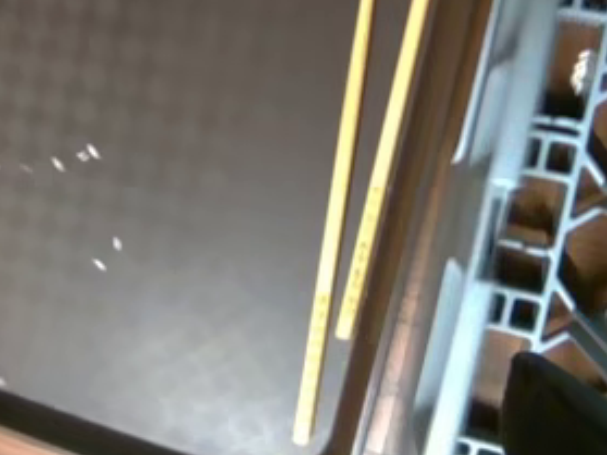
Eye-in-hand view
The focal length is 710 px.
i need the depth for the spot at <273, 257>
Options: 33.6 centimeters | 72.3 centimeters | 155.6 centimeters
33.6 centimeters
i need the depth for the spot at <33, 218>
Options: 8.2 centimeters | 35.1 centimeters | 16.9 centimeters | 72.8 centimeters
35.1 centimeters
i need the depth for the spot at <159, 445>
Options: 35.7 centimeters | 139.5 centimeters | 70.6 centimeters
35.7 centimeters
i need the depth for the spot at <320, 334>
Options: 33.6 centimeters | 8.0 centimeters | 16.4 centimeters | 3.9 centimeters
33.6 centimeters
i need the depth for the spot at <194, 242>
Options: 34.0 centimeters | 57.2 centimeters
34.0 centimeters
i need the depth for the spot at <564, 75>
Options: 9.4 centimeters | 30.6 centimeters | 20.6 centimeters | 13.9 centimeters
30.6 centimeters
